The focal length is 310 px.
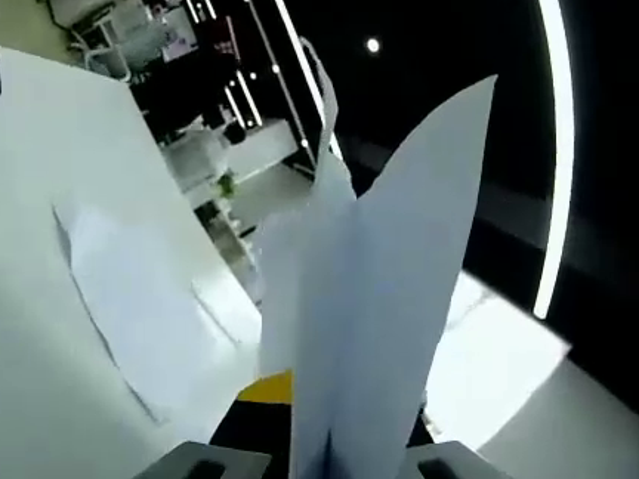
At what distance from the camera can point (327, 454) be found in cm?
6.3

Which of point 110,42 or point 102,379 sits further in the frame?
point 110,42

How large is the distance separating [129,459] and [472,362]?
9.450 ft

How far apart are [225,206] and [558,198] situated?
3.350 m

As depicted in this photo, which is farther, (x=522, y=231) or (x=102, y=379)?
(x=522, y=231)

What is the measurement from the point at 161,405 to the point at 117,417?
0.222ft

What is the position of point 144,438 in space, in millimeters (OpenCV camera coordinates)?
(-122, 142, 161)

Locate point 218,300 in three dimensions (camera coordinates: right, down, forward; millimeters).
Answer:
(-231, 142, 678)

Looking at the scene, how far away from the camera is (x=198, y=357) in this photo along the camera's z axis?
370mm

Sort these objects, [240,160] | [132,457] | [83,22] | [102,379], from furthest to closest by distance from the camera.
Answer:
[240,160] → [83,22] → [102,379] → [132,457]

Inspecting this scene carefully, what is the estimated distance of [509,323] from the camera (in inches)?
99.29

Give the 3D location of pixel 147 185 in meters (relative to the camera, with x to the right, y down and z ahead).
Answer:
(-0.347, -0.106, 0.552)

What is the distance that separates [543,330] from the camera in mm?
2253

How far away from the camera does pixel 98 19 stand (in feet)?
6.469

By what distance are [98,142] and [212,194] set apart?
2913 millimetres

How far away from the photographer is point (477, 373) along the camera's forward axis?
229.1 cm

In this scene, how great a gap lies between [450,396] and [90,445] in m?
2.742

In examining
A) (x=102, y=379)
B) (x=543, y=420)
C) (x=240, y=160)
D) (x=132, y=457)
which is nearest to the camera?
(x=132, y=457)

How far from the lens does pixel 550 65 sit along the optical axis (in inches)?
44.19

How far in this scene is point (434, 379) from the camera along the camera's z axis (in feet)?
8.051

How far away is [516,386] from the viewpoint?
6.524 ft

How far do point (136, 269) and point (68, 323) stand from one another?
176mm

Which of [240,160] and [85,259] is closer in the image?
[85,259]
